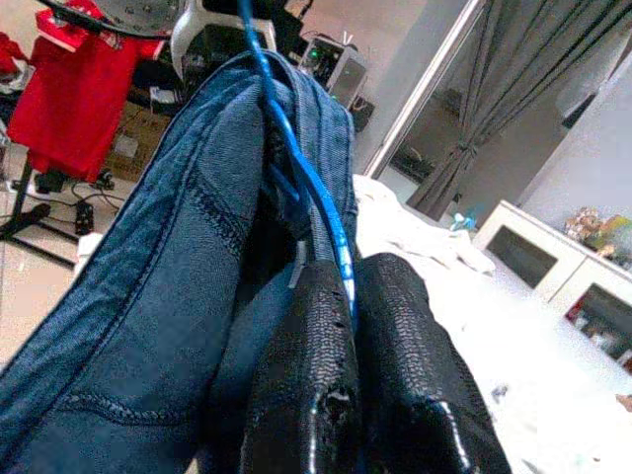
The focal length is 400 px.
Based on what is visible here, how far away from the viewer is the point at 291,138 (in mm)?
135

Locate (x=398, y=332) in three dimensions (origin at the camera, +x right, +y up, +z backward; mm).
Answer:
(14, -16, -65)

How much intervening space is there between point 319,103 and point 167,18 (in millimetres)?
190

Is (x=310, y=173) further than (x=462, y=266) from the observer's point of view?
No

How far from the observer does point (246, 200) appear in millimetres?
153

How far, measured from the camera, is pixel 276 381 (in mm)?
59

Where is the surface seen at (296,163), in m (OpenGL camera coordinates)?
(-0.006, 0.023, -0.127)

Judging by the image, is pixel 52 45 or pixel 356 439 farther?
pixel 52 45

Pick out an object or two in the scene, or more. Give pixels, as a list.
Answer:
- blue wire [313, 182]

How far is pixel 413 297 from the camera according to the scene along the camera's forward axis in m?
0.07

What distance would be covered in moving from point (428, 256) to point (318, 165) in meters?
0.74

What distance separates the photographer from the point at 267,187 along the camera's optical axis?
6.14 inches

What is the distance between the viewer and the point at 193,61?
0.716 feet

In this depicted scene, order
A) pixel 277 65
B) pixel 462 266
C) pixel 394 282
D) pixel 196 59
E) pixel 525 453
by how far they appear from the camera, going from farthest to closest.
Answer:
pixel 462 266 → pixel 525 453 → pixel 196 59 → pixel 277 65 → pixel 394 282

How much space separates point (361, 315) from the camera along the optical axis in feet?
0.25

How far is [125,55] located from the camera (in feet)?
3.39

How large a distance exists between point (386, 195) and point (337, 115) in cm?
80.6

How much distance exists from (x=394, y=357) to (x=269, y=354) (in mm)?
20
